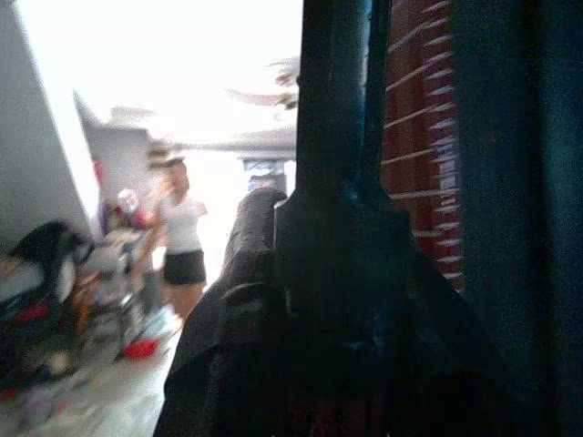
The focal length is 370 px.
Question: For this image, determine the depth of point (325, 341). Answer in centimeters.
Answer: Its depth is about 6.1 centimeters.

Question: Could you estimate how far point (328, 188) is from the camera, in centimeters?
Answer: Close to 6.0 centimeters.

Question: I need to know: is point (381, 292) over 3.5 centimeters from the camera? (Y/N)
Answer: Y

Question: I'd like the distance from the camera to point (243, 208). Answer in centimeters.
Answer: 9.7 centimeters from the camera.

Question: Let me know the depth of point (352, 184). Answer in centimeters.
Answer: About 6.0 centimeters.

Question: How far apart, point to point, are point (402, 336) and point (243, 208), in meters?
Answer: I'd say 0.052 meters.

